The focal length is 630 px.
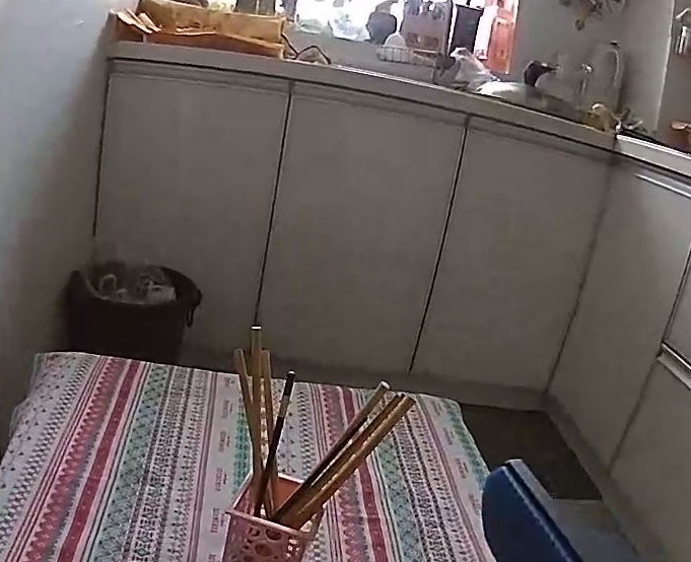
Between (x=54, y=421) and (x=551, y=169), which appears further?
(x=551, y=169)

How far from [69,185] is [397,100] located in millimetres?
714

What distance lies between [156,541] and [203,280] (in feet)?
3.004

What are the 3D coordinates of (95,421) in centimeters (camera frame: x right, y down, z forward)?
(-29.9, 17.1, 70.3)

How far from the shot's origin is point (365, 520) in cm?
66.2

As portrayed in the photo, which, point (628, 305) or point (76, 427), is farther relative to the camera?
point (628, 305)

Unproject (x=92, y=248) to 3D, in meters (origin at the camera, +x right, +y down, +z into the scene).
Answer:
(-0.576, -0.079, 1.354)

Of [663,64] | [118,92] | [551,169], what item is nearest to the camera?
[118,92]

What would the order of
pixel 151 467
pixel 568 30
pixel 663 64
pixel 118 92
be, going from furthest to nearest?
pixel 568 30 > pixel 663 64 > pixel 118 92 > pixel 151 467

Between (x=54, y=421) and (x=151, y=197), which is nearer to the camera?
(x=54, y=421)

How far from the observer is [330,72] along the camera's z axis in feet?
4.247

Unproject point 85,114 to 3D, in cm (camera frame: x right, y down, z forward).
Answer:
(-50.6, -33.8, 113.8)

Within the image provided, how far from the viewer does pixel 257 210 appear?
4.522 ft

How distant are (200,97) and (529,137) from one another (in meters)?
0.751

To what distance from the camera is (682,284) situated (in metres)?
1.139

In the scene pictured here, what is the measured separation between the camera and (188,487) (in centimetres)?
64.2

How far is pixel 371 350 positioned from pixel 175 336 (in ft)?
1.667

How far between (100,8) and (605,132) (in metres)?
1.172

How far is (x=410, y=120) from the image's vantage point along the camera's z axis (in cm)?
135.6

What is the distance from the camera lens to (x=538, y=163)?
1.425 meters

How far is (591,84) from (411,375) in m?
1.071

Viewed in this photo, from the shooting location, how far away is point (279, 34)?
1.425 meters

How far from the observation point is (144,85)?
4.127 feet
